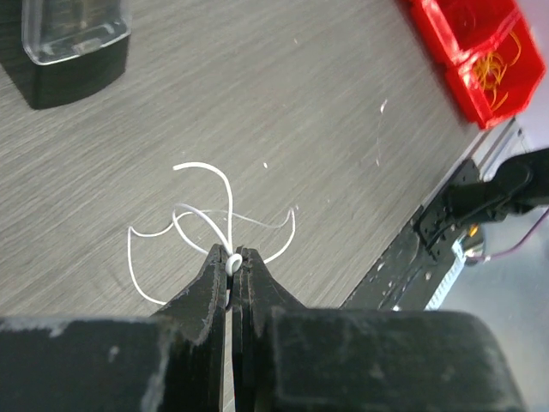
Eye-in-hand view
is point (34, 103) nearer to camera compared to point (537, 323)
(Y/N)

Y

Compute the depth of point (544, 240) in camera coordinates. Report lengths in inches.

The depth is 30.3 inches.

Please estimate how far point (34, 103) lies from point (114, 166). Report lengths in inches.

Straight line: 3.2 inches.

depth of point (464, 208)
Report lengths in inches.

About 22.4 inches.

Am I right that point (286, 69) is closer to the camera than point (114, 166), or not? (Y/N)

N

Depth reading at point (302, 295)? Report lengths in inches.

About 16.7 inches from the camera.

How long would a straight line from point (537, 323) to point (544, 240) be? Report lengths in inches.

Roughly 6.5 inches.

